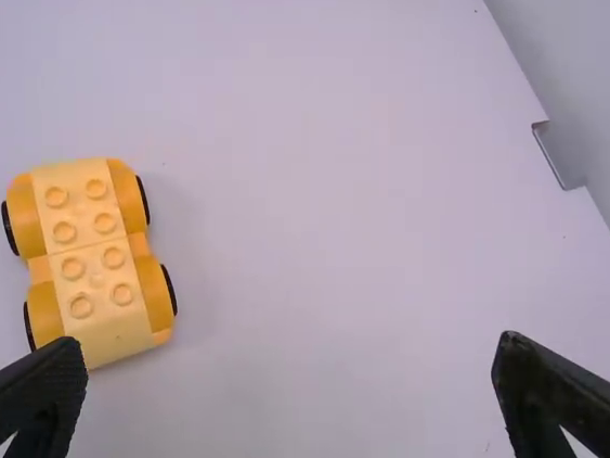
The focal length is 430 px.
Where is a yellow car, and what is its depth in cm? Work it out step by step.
Pixel: (75, 216)
Edge pixels: (68, 161), (110, 361)
Size in the image = √((110 − 68)² + (361 − 161)²) = 204 px
Physical size ≈ 8.8 cm
Distance = focal length × physical size / size in the image = 430 × 8.8 / 204 = 18.5 cm
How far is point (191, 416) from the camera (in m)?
0.20
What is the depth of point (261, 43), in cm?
30.0
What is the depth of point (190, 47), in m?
0.28
